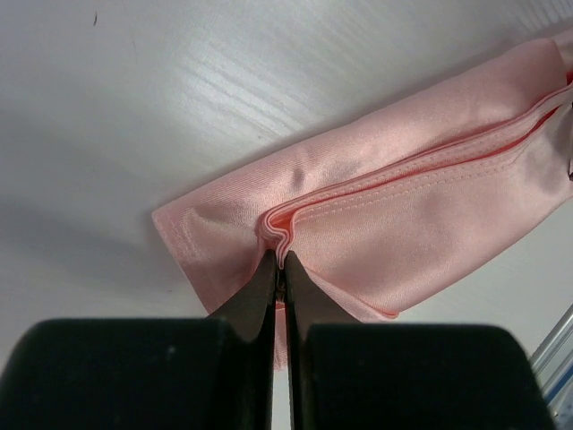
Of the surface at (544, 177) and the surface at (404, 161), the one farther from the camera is the surface at (544, 177).
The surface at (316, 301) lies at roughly 9.2cm from the camera.
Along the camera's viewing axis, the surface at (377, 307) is 17.8cm out.
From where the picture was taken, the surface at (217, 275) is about 14.6cm away.
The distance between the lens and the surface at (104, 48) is 10.7cm.
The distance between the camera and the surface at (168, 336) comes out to 3.3cm.
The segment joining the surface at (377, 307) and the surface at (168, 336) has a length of 15.9cm.
